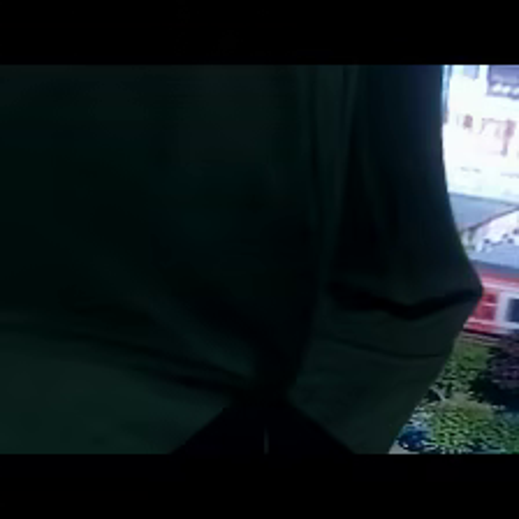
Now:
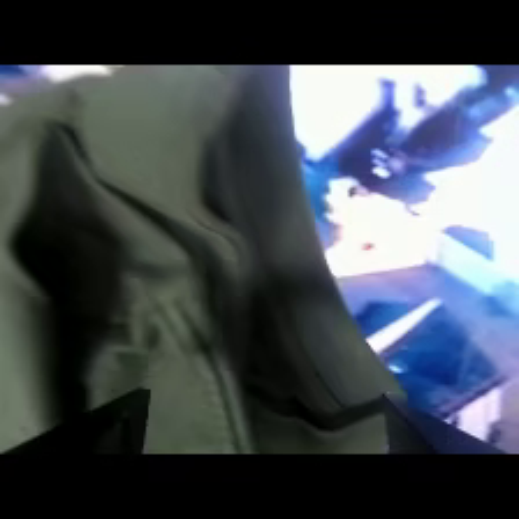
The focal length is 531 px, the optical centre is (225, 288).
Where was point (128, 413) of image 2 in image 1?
on the gripper
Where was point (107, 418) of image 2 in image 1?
on the gripper
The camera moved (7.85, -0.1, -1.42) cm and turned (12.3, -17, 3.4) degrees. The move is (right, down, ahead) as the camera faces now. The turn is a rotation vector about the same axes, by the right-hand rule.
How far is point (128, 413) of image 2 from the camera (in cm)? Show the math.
Same point in image 1: it moves with the camera, so can't triangulate
Estimated depth ≈ 14.4 cm
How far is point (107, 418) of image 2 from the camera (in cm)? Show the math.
Same point in image 1: it moves with the camera, so can't triangulate
Estimated depth ≈ 13.6 cm
